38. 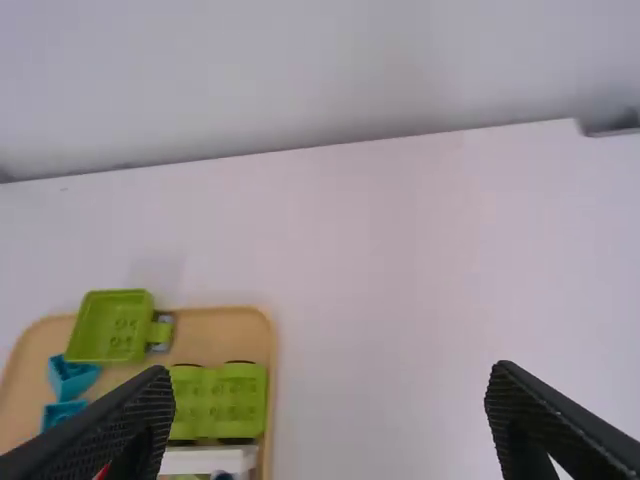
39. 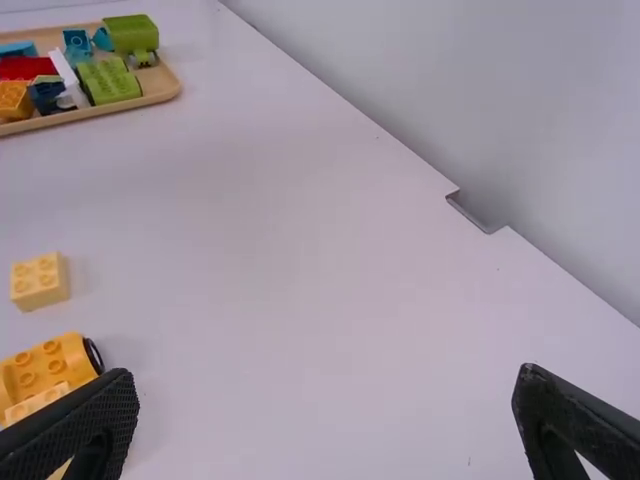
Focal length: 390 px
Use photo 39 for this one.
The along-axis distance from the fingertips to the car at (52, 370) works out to twelve centimetres.
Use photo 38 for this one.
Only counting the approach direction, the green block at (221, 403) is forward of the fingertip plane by fifteen centimetres.
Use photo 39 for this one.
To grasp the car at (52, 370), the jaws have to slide left.
